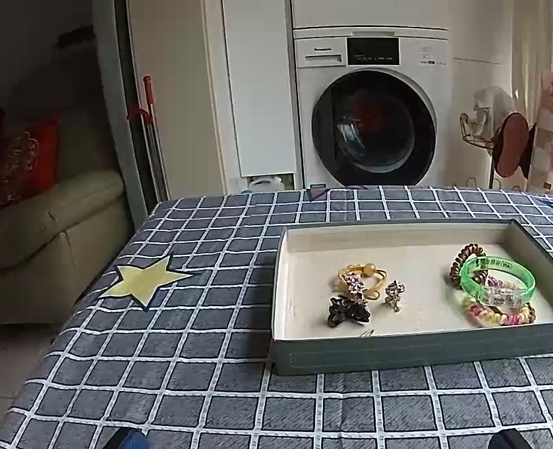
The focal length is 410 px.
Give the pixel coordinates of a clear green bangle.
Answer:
[499,276]

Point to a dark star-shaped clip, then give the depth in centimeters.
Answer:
(347, 312), 34.8 centimeters

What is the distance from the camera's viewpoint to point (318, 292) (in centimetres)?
40.1

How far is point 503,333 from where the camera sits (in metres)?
0.272

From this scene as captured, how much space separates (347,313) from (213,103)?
1.101 m

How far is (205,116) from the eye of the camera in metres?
1.304

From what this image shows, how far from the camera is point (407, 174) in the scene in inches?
56.23

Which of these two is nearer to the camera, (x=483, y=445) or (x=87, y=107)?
(x=483, y=445)

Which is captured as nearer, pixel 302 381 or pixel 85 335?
pixel 302 381

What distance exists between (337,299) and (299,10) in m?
1.381

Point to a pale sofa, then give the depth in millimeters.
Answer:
(29, 239), 1058 millimeters

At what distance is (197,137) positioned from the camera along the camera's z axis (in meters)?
1.324

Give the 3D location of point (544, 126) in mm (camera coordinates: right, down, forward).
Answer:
(805, -353, 1045)

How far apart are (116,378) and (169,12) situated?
1225mm

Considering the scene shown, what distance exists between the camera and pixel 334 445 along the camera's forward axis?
0.769 feet

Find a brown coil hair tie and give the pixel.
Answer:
(465, 254)

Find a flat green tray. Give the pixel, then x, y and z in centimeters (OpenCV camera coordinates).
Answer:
[436,351], at (12.3, 9.5, 28.4)

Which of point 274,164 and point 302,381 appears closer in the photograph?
point 302,381

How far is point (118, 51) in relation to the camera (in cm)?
124.3

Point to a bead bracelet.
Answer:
[502, 316]

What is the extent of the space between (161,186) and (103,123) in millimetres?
416

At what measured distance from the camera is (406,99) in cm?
134.1

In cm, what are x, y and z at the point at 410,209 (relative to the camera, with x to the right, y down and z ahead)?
(19.6, -2.7, 58.3)
